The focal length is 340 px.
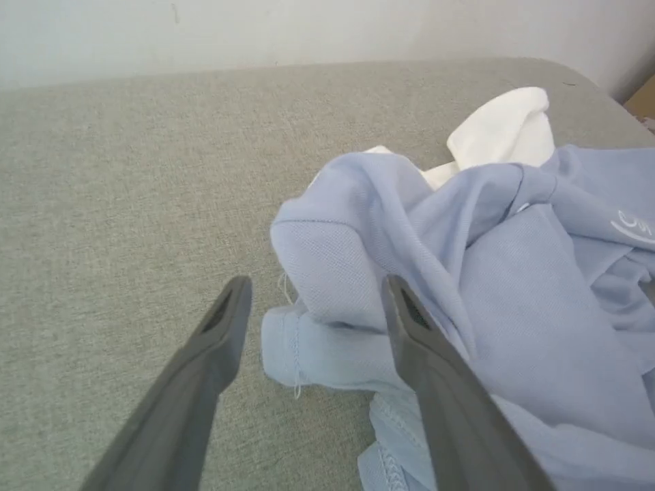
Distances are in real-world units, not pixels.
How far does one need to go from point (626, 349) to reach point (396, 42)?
0.495 metres

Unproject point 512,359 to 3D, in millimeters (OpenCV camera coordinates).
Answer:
(83, 52, 152)

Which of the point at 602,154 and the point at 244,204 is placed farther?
the point at 602,154

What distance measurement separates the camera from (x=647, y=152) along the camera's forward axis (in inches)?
12.66

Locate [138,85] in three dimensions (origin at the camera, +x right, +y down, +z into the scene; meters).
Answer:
(-0.161, -0.136, 0.280)

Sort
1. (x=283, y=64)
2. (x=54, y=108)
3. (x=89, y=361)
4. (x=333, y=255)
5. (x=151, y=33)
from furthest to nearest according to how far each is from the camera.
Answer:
(x=283, y=64) > (x=151, y=33) > (x=54, y=108) > (x=89, y=361) > (x=333, y=255)

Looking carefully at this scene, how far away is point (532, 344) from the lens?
0.506 ft

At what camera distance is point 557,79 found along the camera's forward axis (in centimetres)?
43.9

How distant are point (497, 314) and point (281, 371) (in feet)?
0.337

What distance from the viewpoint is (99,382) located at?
0.148 meters

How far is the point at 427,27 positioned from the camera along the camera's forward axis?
19.53 inches

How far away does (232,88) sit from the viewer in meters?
0.295

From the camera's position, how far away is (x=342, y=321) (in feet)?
0.405

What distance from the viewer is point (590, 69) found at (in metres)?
0.737

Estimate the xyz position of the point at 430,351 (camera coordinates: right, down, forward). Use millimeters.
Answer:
(23, 24, 75)

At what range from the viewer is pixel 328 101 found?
0.988 feet

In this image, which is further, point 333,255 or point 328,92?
point 328,92

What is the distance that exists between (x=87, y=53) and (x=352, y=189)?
1.333ft

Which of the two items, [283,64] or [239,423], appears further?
[283,64]

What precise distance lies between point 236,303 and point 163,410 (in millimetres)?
34

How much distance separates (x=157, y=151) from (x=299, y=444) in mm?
203

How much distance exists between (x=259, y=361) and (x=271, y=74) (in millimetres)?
270

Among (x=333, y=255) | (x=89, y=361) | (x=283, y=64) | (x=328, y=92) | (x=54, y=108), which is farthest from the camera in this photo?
(x=283, y=64)
